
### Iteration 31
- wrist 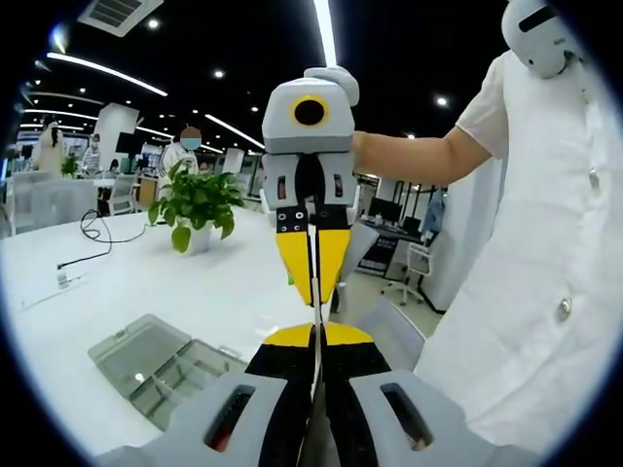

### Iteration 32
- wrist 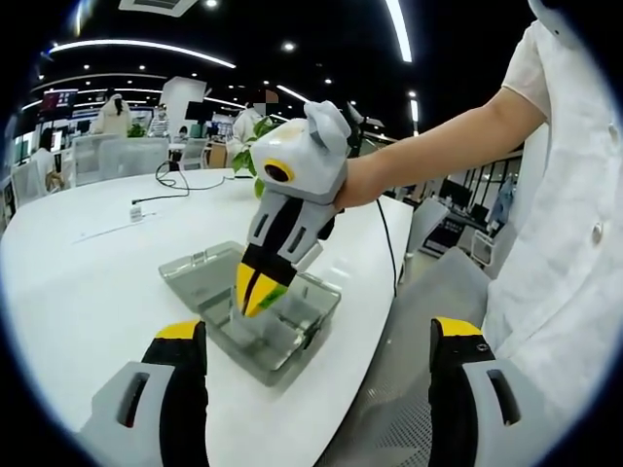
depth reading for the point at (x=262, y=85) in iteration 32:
4132 mm.
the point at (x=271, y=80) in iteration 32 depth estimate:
3916 mm.
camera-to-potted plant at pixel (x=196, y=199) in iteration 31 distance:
572 mm.
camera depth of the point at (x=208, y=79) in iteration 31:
2717 mm.
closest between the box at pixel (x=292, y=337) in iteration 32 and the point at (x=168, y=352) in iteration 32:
The point at (x=168, y=352) in iteration 32.
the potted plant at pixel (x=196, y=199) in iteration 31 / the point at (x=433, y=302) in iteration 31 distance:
2630 mm.
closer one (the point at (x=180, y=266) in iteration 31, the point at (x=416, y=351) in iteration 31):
The point at (x=416, y=351) in iteration 31.
